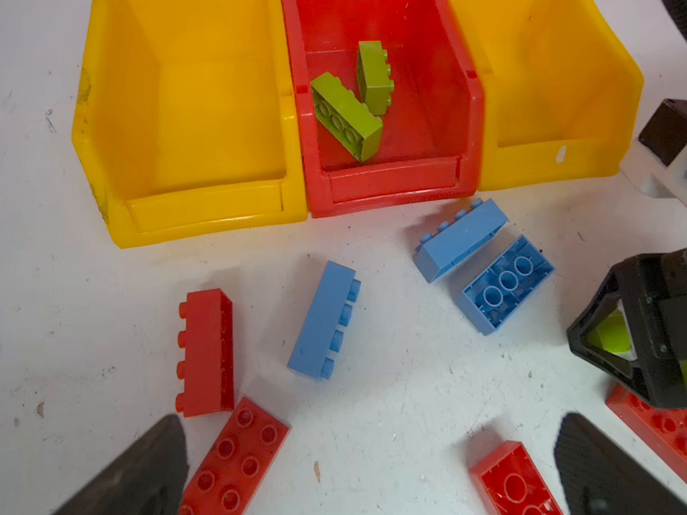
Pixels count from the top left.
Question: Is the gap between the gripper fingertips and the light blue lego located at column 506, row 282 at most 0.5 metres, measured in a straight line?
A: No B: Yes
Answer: B

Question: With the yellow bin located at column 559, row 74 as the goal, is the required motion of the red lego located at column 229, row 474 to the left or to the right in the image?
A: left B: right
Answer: B

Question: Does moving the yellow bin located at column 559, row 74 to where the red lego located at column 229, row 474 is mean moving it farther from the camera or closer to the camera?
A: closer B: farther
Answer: A

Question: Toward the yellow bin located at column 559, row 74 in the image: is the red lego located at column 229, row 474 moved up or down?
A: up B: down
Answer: A

